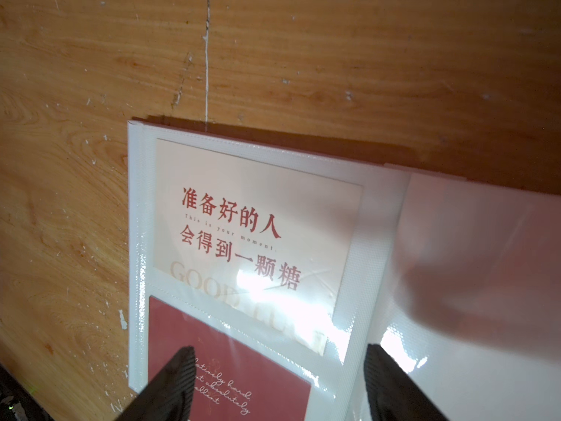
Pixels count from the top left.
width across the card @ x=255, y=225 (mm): 93
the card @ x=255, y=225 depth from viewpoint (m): 0.15
